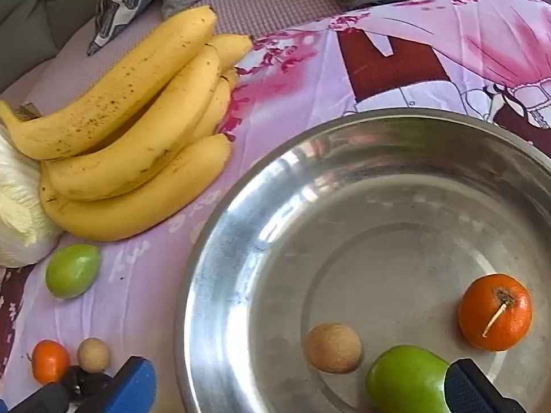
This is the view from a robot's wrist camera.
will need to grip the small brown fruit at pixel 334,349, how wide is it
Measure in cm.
2.8

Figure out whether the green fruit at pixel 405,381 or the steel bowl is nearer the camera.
green fruit

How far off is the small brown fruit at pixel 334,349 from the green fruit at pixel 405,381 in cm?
3.8

